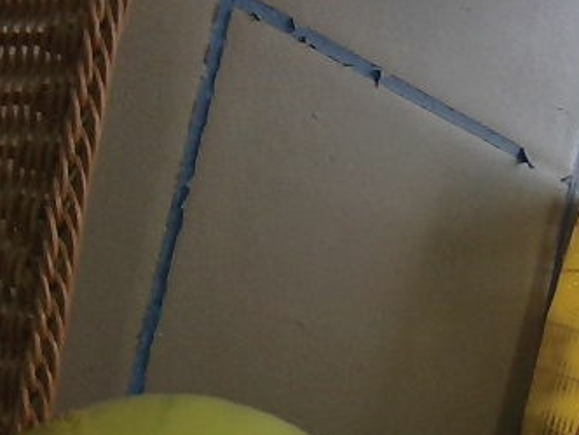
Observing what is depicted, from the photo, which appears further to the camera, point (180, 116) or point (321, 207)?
point (321, 207)

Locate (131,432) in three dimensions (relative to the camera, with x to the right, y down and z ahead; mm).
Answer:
(-23, 32, 121)

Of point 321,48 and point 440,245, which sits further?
point 440,245

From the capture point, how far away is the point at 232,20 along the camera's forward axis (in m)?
0.439

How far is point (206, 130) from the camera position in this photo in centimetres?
43.5

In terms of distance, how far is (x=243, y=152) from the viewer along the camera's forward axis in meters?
0.453

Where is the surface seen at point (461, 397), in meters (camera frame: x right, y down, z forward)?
(0.133, 0.139, 0.618)

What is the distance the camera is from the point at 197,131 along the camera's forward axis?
0.431m

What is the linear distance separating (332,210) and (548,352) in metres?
0.281

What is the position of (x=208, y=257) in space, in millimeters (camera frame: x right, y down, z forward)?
(-44, 22, 444)

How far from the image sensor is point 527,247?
0.661 m

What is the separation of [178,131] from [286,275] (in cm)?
11.3

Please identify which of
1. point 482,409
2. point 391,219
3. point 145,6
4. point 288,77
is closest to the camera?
point 145,6

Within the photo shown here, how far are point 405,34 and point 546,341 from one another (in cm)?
30.5

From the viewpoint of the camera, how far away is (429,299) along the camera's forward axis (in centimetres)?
57.9

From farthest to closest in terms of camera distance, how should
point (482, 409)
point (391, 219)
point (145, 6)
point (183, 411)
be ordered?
point (482, 409)
point (391, 219)
point (145, 6)
point (183, 411)

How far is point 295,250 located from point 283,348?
59mm

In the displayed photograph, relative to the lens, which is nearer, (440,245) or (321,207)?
(321,207)

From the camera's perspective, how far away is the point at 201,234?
1.442ft

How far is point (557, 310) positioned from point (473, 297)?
11.0 cm

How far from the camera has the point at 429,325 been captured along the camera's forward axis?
1.910 ft

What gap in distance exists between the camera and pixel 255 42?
45.1 centimetres

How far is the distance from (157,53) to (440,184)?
0.245 m
